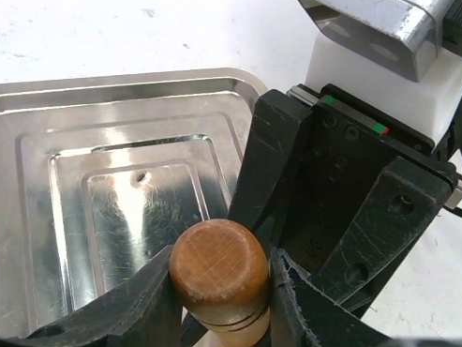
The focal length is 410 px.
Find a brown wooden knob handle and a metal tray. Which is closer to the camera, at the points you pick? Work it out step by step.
Brown wooden knob handle: at (218, 260), depth ≈ 11.4 cm
Metal tray: at (95, 159), depth ≈ 31.8 cm
Depths: 11.4 < 31.8
Closer to the camera: brown wooden knob handle
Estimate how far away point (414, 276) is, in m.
0.34
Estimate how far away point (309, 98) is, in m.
0.17
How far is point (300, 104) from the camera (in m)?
0.16
